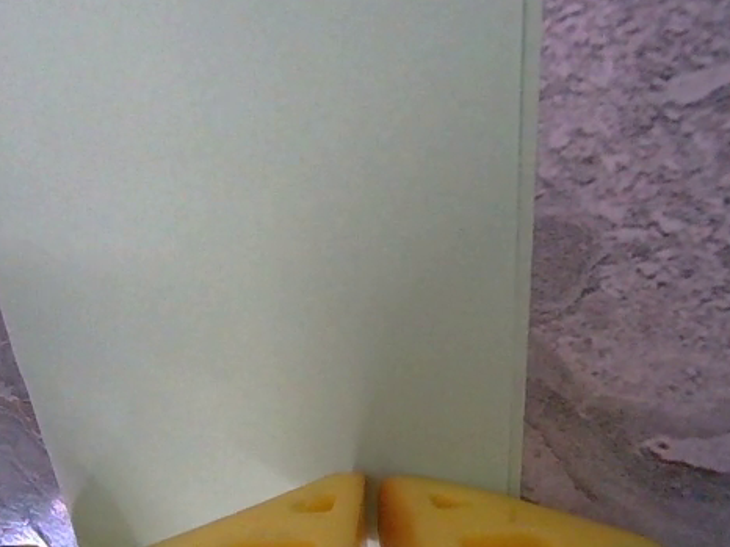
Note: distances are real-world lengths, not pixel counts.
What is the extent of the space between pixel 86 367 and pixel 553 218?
9.0cm

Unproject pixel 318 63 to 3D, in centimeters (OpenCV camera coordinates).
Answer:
(-0.5, -2.4, 7.0)

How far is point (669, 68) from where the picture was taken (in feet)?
0.176

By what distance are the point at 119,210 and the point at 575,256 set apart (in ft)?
0.220

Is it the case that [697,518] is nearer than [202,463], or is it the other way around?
[697,518]

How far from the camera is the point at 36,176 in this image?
0.330 feet

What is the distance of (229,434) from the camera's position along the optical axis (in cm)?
10.2

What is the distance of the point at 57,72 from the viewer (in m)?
0.090

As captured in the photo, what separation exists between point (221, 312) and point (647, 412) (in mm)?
59

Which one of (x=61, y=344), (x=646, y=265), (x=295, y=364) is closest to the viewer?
(x=646, y=265)

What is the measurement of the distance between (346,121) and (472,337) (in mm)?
30

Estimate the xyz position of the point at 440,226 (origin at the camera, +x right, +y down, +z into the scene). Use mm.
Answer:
(9, -5, 70)

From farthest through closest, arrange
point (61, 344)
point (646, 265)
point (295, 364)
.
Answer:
point (61, 344), point (295, 364), point (646, 265)

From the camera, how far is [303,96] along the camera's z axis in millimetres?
72

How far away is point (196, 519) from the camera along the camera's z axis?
11.7cm

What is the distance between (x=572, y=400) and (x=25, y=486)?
0.440 feet

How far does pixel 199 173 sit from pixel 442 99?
37 millimetres

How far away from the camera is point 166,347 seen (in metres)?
0.101

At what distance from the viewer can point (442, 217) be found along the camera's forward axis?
70 mm

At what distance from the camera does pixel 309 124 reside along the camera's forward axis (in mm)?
73

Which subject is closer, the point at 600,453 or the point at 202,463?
the point at 600,453

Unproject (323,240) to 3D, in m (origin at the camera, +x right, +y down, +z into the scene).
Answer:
(-0.005, -0.004, 0.078)
